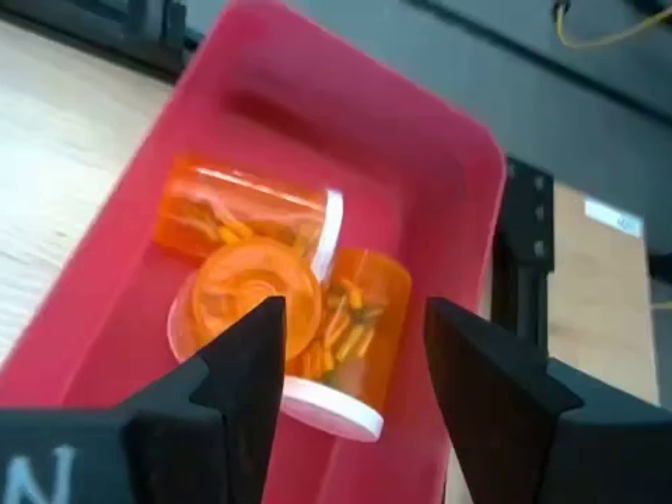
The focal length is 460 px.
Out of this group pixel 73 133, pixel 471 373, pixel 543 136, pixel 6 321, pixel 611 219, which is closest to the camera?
pixel 471 373

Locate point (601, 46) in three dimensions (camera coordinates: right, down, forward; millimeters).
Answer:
(1184, -918, 2086)

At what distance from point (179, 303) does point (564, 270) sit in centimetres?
23.4

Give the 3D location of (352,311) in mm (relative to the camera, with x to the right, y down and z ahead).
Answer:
(6, 24, 185)

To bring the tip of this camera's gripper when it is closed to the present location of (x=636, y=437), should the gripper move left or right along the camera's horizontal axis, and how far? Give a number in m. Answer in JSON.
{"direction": "right", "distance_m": 0.026}

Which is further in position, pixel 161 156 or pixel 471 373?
pixel 161 156

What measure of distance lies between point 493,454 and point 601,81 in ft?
7.683

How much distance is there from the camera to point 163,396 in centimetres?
6.3

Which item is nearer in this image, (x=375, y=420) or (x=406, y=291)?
(x=375, y=420)

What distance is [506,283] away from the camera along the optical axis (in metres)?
0.252

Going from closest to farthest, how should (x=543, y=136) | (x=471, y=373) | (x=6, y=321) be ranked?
(x=471, y=373) → (x=6, y=321) → (x=543, y=136)

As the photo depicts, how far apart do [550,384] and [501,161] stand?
0.465 ft

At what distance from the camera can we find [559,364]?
74 mm

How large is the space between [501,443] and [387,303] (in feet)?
0.395

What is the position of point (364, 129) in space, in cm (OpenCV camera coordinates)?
(1.3, -5.9, 22.0)

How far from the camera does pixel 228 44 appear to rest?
0.584 feet

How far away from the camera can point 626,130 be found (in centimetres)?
196.3

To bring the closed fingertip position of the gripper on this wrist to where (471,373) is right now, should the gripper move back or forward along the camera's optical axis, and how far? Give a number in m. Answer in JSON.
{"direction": "back", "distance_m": 0.028}

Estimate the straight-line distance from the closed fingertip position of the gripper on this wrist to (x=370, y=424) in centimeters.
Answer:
6.8

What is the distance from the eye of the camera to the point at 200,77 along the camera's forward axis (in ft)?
0.579

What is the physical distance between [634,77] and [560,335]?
237.2 centimetres

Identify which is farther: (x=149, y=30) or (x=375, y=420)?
(x=149, y=30)

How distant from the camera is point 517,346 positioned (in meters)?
0.083

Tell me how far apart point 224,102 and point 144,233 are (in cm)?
7.6

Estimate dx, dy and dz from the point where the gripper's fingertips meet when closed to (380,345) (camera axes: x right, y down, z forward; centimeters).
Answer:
(1.4, 1.9, 7.5)

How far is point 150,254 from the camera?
0.615 feet

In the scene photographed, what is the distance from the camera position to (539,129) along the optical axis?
1.721 metres
